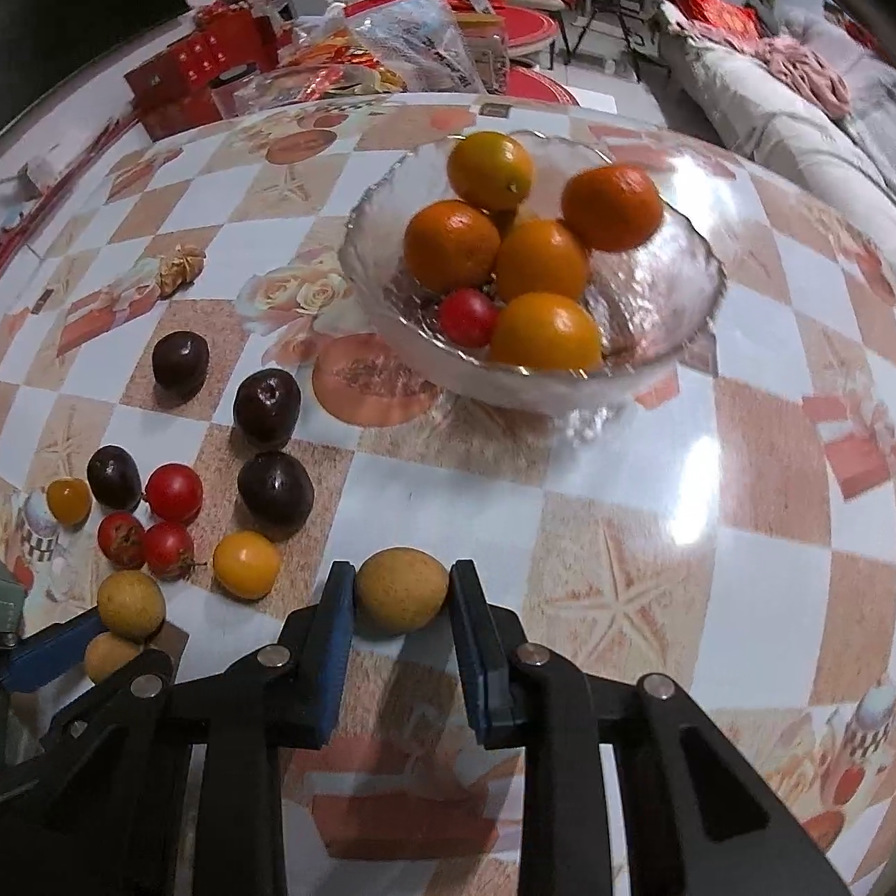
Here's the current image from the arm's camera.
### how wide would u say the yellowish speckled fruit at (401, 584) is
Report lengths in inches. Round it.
1 inch

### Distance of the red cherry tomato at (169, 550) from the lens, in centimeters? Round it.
13 centimeters

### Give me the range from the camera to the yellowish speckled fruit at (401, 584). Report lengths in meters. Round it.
0.11 meters

